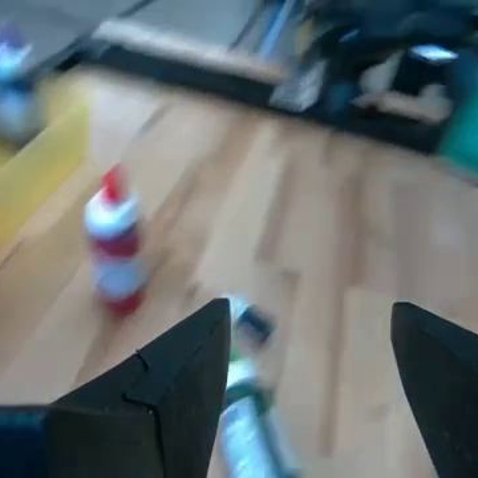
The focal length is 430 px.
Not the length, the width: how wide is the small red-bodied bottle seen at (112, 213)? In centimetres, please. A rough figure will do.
About 3 centimetres across.
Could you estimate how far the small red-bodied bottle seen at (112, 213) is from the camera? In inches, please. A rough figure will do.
The small red-bodied bottle seen at (112, 213) sits about 10 inches away.
